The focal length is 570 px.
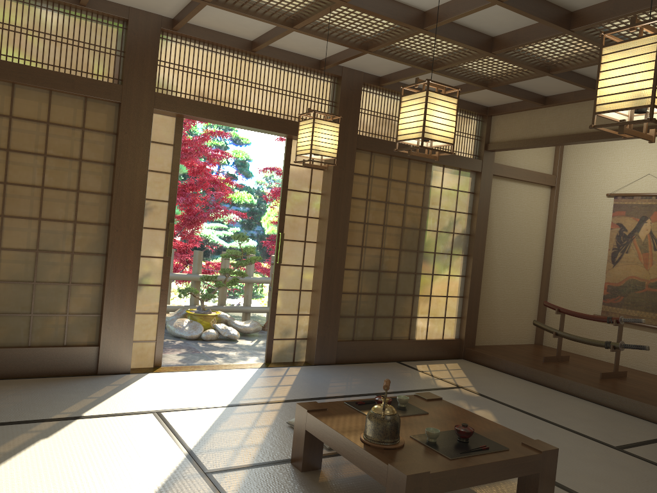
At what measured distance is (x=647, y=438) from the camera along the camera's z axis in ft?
14.4

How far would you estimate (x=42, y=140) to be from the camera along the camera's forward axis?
441 centimetres

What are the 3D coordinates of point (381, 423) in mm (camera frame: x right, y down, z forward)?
(253, 844, 2718)

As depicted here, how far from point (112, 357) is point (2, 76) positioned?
2.31 m

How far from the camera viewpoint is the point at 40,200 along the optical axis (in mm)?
4428

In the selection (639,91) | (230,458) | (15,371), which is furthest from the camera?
(15,371)

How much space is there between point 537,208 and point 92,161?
5410mm

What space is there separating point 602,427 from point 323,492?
8.96 feet

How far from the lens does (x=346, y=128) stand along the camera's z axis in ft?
18.7

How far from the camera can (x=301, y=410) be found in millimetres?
3193

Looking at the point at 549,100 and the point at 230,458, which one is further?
the point at 549,100

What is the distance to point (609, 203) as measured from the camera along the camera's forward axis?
22.5ft

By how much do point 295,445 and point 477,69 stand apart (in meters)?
3.71

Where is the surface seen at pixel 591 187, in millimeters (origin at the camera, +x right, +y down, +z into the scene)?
(3267, -730, 7076)

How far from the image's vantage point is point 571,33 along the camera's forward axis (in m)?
4.00

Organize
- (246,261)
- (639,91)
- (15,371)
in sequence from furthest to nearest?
(246,261)
(15,371)
(639,91)

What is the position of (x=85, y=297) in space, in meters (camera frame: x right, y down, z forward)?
(-1.98, 0.42, 4.65)

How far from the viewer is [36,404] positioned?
12.5 ft

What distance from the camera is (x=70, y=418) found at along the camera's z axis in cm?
361

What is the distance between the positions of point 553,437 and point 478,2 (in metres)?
3.11

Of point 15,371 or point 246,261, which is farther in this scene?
point 246,261

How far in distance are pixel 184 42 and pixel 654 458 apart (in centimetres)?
486

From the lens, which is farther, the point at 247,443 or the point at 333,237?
the point at 333,237
